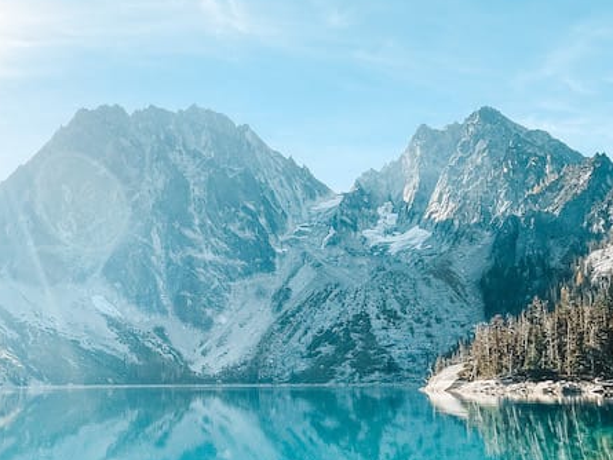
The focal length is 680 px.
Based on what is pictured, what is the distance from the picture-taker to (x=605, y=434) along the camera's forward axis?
222 ft

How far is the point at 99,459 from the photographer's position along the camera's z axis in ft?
195

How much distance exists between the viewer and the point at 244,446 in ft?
236

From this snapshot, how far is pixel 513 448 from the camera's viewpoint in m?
61.1

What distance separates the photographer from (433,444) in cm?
6766

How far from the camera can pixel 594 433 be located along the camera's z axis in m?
69.2

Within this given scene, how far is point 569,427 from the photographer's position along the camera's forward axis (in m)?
75.6

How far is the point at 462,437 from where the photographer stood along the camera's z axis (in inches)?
2851
